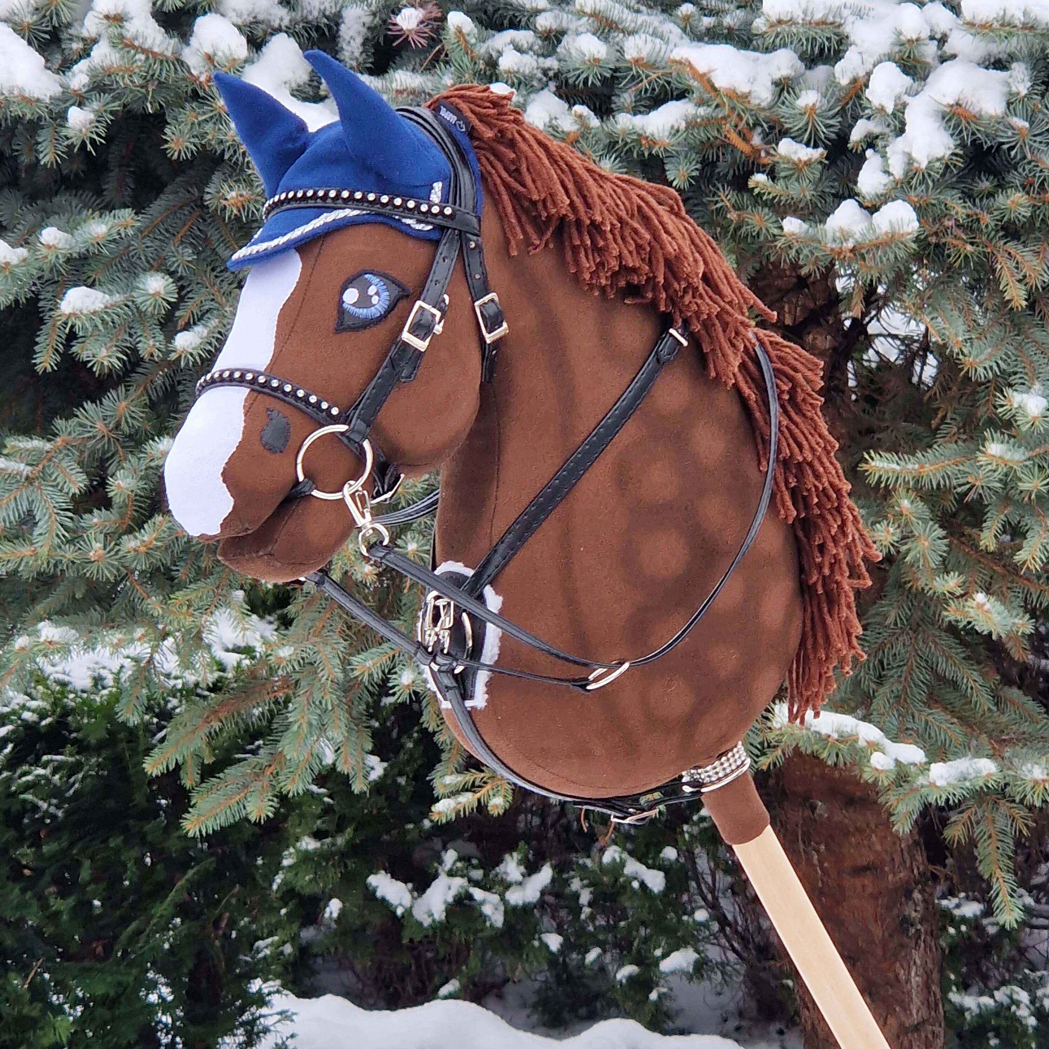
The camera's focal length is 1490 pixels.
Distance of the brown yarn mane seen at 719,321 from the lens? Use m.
The depth is 0.888m.
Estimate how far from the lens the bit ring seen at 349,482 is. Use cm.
It's 80.6cm away.
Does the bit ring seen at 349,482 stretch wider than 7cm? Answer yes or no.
No
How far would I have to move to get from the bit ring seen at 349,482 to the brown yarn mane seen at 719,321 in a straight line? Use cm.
Approximately 24.6cm.
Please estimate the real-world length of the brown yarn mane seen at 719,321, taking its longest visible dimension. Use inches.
Around 16.0in long.
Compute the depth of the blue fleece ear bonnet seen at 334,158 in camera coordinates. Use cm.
79.6cm or so.
